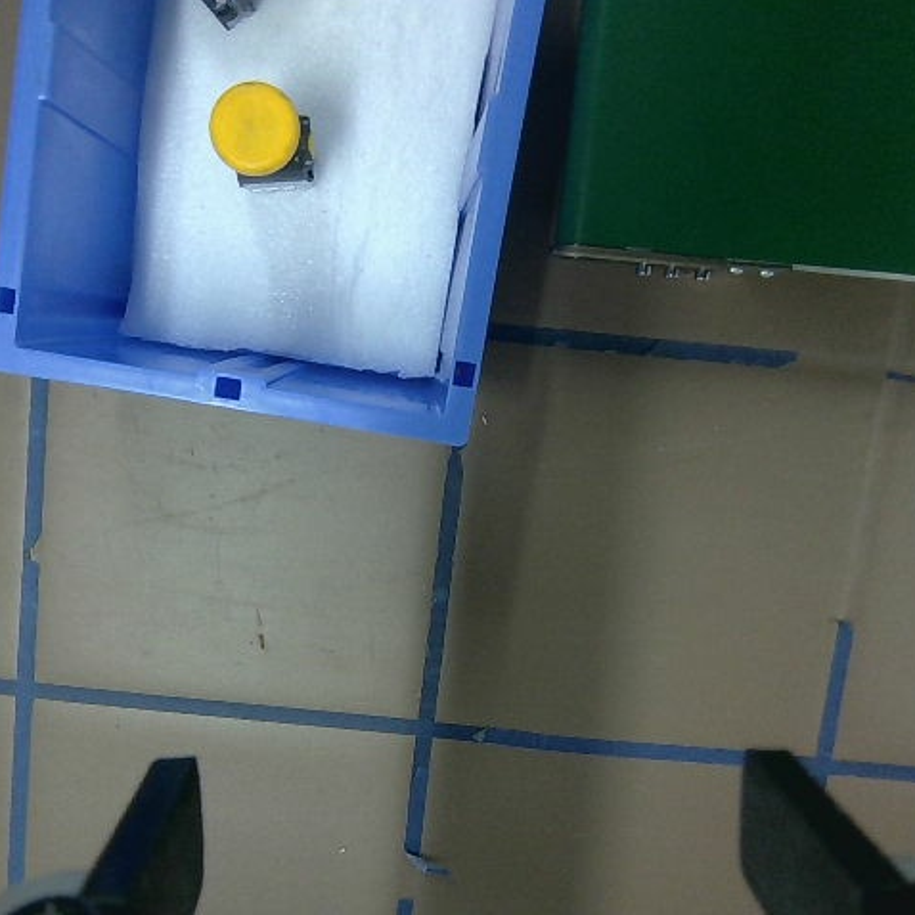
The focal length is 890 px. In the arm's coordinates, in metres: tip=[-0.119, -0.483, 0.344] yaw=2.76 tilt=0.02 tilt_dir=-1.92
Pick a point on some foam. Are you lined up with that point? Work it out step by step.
Foam: pixel (328, 272)
Spot straight below the gripper: (422, 499)
Offset right in the picture ~ -0.047 m
Offset up in the picture ~ 0.125 m
Picture right, in the arm's axes = (cos(yaw), sin(yaw)) = (cos(2.76), sin(2.76)) = (-0.928, 0.372)
Picture up, in the arm's axes = (-sin(yaw), cos(yaw)) = (-0.372, -0.928)
Move = offset right * picture right + offset up * picture up = -0.047 * (-0.928, 0.372) + 0.125 * (-0.372, -0.928) = (-0.003, -0.133) m
New position = tip + move = (-0.119, -0.483) + (-0.003, -0.133) = (-0.122, -0.616) m
Length of the move = sqrt((-0.003)**2 + (-0.133)**2) = 0.133 m
Lined up (within 0.02 m)? 0.133 >= 0.02, so no
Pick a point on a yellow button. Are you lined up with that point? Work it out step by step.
Yellow button: pixel (257, 125)
Spot straight below the gripper: (422, 499)
Offset right in the picture ~ -0.069 m
Offset up in the picture ~ 0.178 m
Picture right, in the arm's axes = (cos(yaw), sin(yaw)) = (cos(2.76), sin(2.76)) = (-0.928, 0.372)
Picture up, in the arm's axes = (-sin(yaw), cos(yaw)) = (-0.372, -0.928)
Move = offset right * picture right + offset up * picture up = -0.069 * (-0.928, 0.372) + 0.178 * (-0.372, -0.928) = (-0.002, -0.191) m
New position = tip + move = (-0.119, -0.483) + (-0.002, -0.191) = (-0.121, -0.674) m
Length of the move = sqrt((-0.002)**2 + (-0.191)**2) = 0.191 m
Lined up (within 0.02 m)? 0.191 >= 0.02, so no
